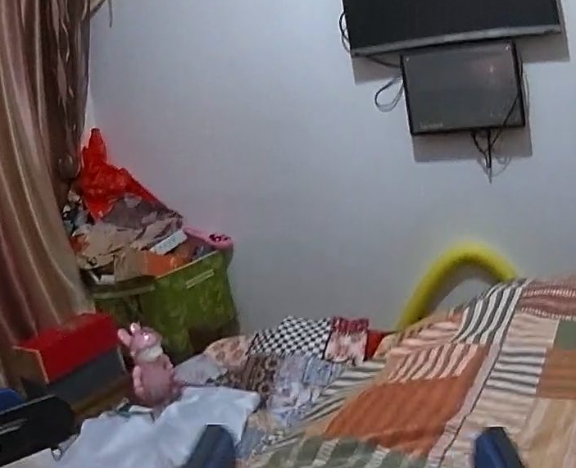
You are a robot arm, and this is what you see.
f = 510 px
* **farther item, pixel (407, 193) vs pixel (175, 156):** pixel (175, 156)
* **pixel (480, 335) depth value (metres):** 0.80
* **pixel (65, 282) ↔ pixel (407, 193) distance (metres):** 1.36
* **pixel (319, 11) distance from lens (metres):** 1.80
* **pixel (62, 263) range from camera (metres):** 1.89
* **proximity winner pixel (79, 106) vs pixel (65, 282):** pixel (65, 282)
